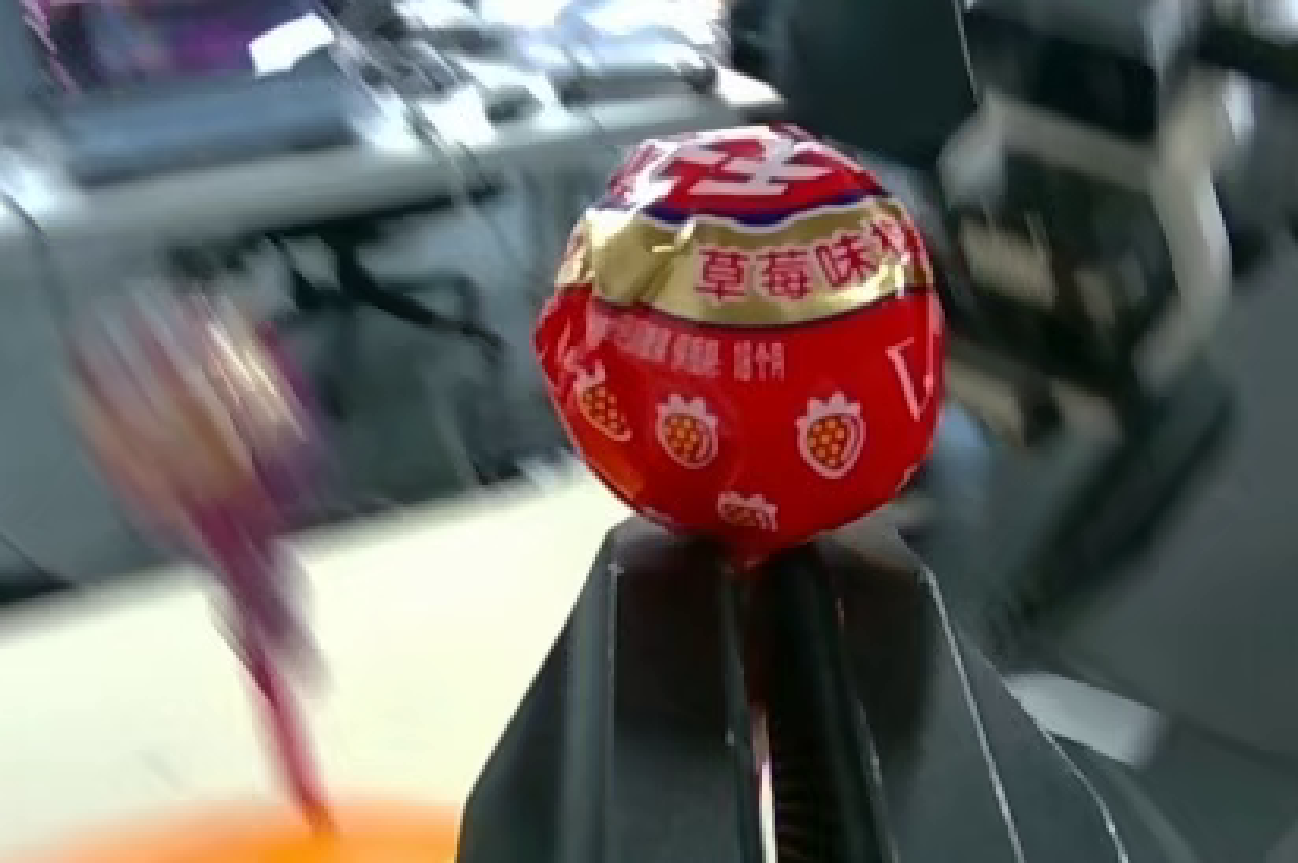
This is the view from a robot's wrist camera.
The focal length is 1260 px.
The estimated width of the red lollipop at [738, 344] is 2.9 cm.
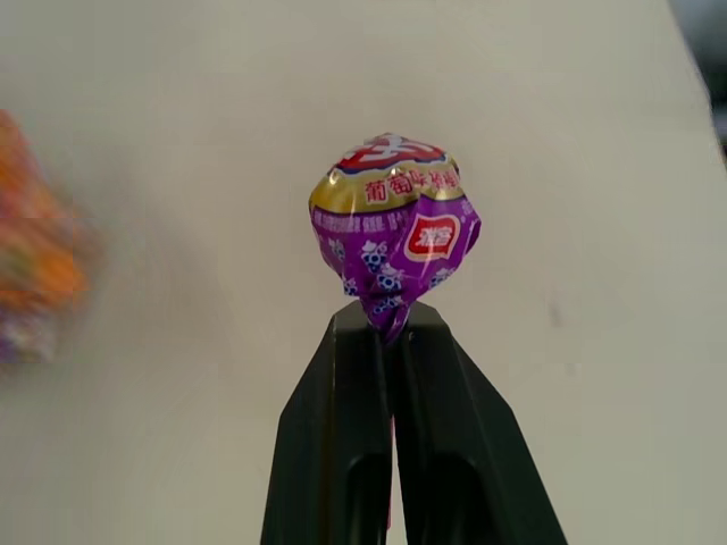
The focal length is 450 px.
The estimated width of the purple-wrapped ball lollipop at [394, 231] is 3.1 cm.
